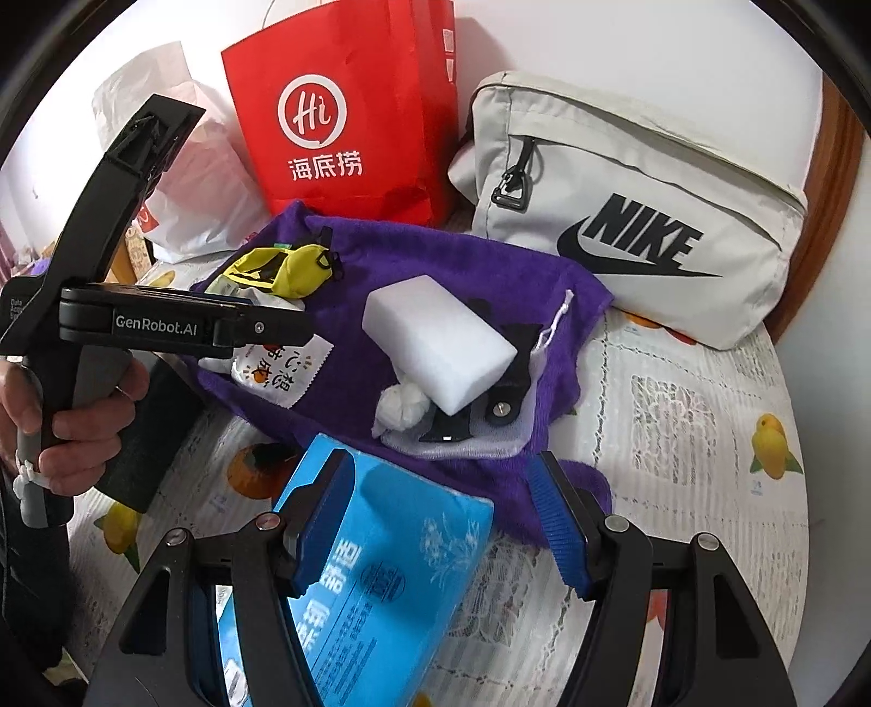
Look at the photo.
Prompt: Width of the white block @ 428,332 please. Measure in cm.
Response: Approx. 5cm.

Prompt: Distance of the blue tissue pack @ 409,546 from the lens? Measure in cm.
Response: Approx. 11cm.

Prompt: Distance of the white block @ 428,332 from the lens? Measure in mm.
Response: Approx. 187mm.

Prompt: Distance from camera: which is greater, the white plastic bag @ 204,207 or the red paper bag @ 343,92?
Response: The white plastic bag.

